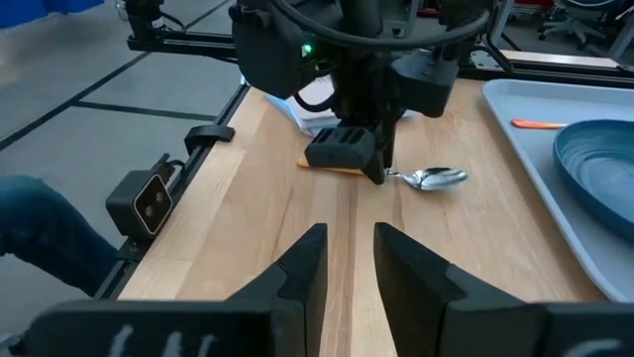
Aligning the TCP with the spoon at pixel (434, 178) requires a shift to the right.
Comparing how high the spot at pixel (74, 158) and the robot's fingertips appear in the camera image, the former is higher.
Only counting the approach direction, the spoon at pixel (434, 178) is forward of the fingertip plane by 23.0 cm.
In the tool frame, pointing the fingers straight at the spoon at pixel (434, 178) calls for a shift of 11.4 cm right and 6.4 cm down.
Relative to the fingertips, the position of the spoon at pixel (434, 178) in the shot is higher.
